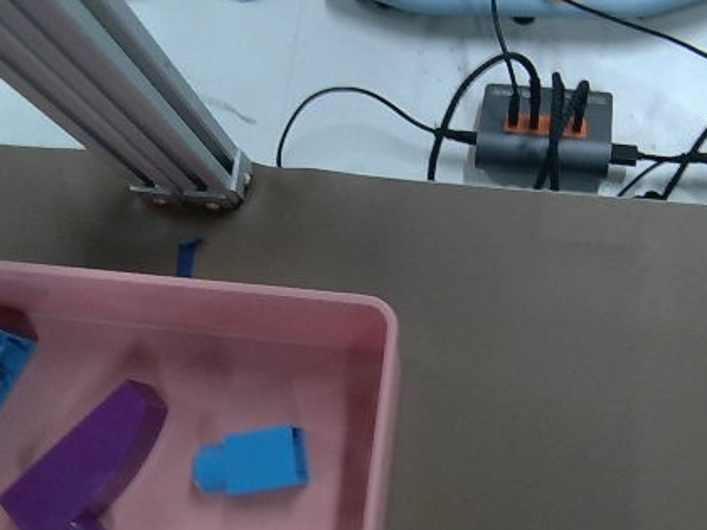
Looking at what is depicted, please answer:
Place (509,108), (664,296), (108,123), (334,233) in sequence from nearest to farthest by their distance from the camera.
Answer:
(108,123) → (664,296) → (334,233) → (509,108)

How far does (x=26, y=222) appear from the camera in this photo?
0.509 m

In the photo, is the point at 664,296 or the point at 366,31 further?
the point at 366,31

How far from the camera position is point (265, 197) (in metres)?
0.483

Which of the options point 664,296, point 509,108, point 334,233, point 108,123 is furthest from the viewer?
point 509,108

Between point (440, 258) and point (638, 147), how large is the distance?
8.13 inches

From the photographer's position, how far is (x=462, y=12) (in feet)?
1.937

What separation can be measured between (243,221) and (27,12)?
0.667 ft

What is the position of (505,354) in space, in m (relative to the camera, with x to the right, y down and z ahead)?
(0.087, 0.051, 0.437)

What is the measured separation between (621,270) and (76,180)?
13.42 inches

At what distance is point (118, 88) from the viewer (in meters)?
0.344

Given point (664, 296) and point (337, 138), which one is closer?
point (664, 296)

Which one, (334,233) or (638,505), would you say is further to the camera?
(334,233)

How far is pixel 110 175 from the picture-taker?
50.5cm

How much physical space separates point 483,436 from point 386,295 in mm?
99

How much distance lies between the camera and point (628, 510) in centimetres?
40.4

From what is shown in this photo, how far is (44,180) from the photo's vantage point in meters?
0.514

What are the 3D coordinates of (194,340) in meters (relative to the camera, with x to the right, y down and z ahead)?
(-0.094, 0.045, 0.468)

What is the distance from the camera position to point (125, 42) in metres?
0.333

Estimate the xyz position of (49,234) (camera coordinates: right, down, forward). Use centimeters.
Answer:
(-19.0, -1.9, 50.4)

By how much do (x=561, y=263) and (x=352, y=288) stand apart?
0.123 metres

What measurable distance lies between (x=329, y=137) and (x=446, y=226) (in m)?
0.180

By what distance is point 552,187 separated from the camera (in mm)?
511
